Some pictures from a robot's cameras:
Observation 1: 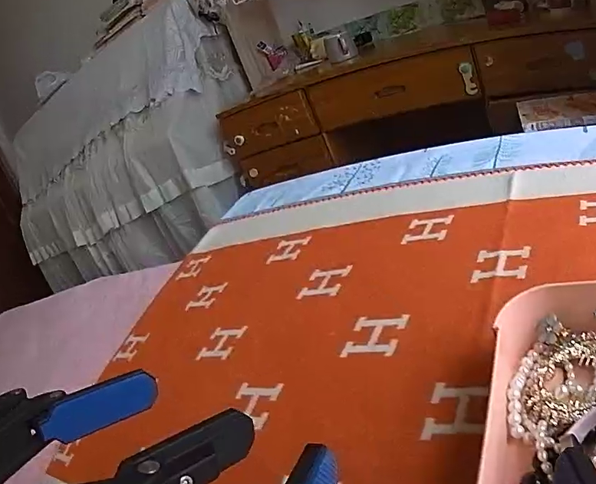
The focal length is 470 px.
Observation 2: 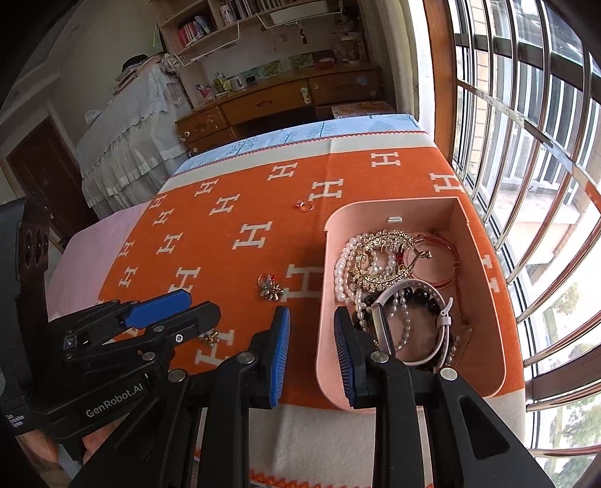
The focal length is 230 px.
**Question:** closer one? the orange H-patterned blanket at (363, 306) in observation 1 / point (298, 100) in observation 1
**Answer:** the orange H-patterned blanket at (363, 306) in observation 1

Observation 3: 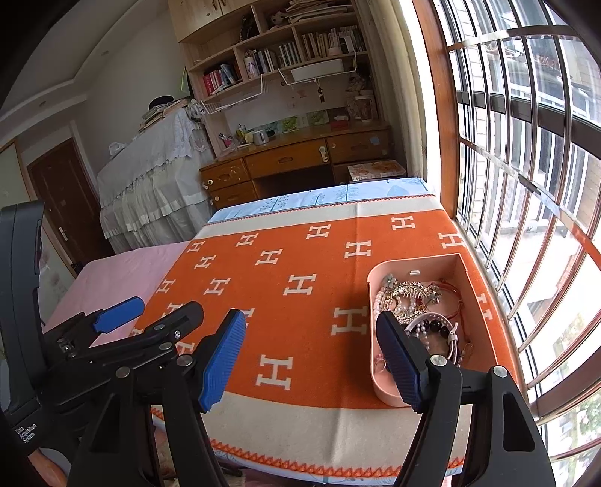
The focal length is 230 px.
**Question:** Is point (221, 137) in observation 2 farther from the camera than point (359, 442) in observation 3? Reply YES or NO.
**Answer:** YES

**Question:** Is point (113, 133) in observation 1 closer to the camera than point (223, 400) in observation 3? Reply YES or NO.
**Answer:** NO

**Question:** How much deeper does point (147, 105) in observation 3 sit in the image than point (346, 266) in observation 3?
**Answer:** 2.8 feet

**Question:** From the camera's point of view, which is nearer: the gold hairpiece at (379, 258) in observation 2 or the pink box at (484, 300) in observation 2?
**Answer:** the pink box

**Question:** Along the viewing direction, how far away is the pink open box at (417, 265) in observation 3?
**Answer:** 0.9 feet

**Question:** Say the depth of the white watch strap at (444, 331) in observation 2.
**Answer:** 0.4 feet

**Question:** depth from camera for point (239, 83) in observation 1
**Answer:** 5.7 feet

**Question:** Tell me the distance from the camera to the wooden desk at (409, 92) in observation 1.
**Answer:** 4.0 feet

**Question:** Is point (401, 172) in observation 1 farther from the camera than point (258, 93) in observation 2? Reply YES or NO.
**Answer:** NO

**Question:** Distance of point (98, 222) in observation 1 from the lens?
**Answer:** 6.1 feet

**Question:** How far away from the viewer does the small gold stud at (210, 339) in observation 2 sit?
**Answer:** 0.7 feet

